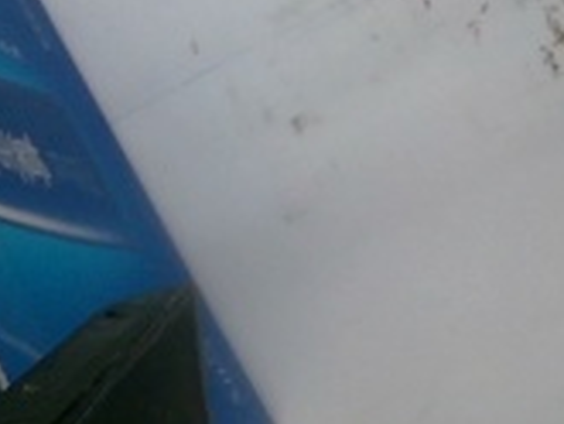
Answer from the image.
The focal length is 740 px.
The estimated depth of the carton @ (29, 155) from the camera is 0.266 meters.
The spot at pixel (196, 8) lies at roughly 0.357 meters from the camera.
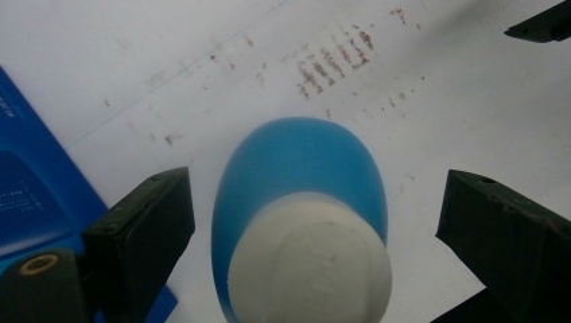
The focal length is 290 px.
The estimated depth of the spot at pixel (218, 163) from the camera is 0.242 meters.
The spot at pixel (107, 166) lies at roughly 0.240 meters from the camera.
